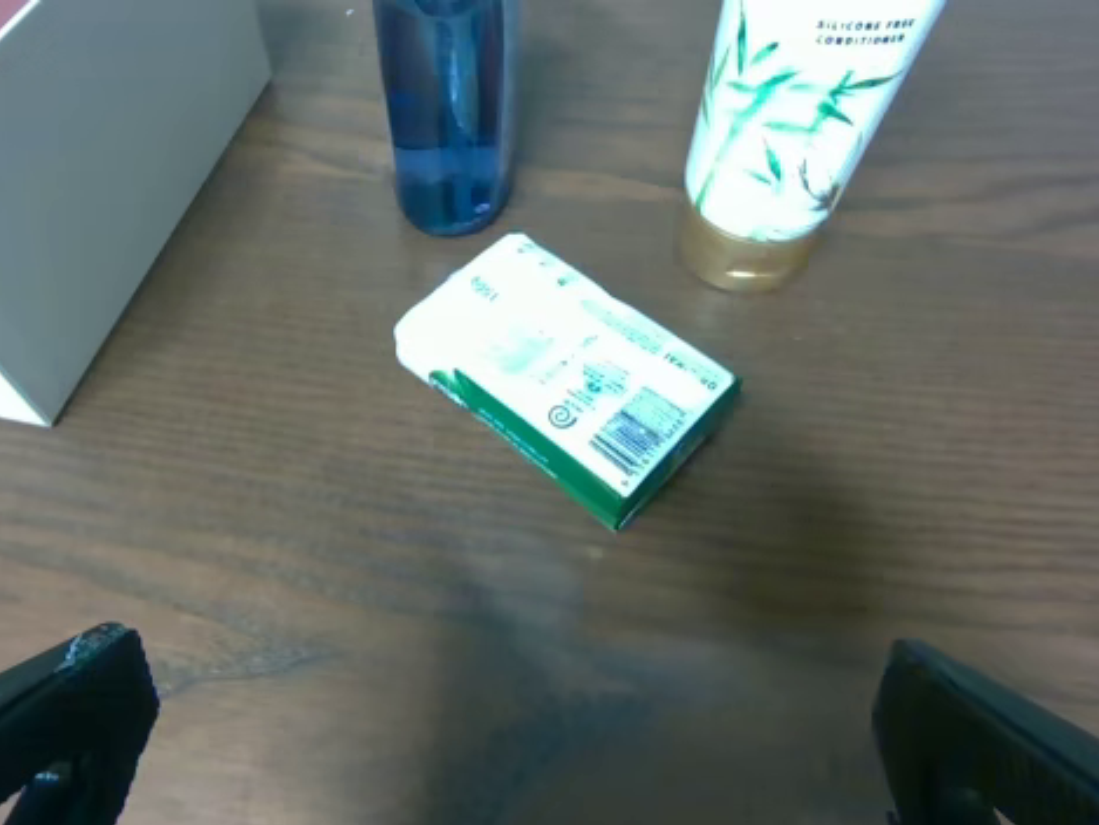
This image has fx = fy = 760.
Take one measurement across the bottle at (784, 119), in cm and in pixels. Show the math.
Actual size ≈ 5.0 cm
Endpoints: (708, 78), (859, 159)
Apparent size = √((859 - 708)² + (159 - 78)²) = 171 px
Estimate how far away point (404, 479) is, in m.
0.226
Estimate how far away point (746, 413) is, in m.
0.240
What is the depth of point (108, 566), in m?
0.210
